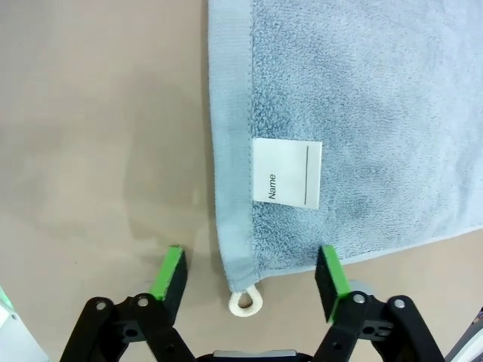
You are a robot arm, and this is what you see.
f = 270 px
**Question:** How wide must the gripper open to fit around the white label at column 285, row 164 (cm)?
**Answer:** About 3.1 cm.

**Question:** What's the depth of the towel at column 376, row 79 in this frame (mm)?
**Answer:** About 121 mm.

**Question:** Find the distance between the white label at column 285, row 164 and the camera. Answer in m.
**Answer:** About 0.123 m.

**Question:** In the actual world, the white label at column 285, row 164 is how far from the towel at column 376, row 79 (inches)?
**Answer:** About 2.6 in.

